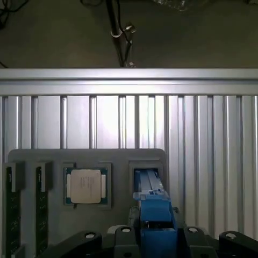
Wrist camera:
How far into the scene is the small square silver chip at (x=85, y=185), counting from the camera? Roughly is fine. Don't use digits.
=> Twenty-six centimetres.
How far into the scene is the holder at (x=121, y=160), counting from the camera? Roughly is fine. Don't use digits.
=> Twenty-seven centimetres.
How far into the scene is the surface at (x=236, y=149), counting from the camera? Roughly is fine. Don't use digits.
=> Twenty-eight centimetres.
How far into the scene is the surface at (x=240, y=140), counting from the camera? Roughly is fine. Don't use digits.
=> Twenty-eight centimetres.
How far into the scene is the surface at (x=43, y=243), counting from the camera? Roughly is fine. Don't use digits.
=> Twenty-six centimetres.
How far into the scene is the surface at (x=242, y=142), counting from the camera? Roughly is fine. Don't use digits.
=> Twenty-eight centimetres.
